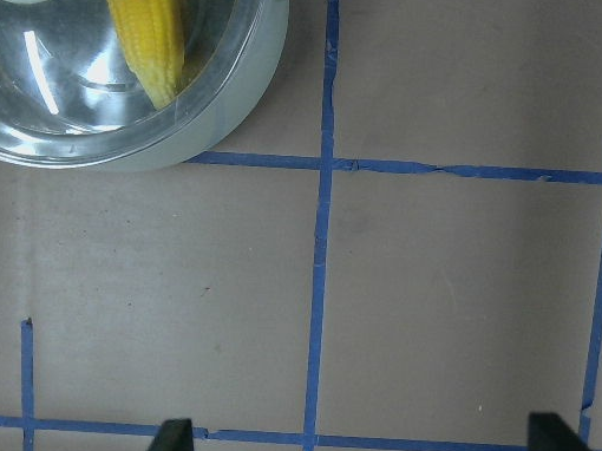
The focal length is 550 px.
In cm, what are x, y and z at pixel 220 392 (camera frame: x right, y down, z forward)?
(-7.0, 14.4, 47.6)

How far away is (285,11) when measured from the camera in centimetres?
37.7

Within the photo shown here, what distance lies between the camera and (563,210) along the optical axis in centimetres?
44.6

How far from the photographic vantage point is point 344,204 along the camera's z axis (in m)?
0.453

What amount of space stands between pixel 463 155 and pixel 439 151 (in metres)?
0.019

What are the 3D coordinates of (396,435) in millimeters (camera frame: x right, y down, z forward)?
(83, 182, 474)

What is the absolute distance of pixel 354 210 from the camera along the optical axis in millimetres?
453

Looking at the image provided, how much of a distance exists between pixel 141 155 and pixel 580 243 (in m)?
0.353

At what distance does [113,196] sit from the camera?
0.459 meters

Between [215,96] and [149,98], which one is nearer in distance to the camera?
[215,96]

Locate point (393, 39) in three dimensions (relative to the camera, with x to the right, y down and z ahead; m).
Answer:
(0.074, -0.148, 0.436)

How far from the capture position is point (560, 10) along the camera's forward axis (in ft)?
1.405

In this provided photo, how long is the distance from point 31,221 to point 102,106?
13.0 cm

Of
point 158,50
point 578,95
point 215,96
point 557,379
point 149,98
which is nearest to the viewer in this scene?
point 215,96

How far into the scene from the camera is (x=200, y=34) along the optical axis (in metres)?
0.399

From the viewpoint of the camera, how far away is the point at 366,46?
437mm

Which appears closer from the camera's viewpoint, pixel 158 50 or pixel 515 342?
pixel 158 50

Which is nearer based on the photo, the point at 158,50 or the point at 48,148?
the point at 48,148

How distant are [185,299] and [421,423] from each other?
230 mm

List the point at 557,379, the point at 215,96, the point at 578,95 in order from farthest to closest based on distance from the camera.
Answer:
the point at 557,379
the point at 578,95
the point at 215,96

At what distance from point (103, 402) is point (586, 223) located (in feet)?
1.433

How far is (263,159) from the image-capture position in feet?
1.479

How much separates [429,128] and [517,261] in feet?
0.439
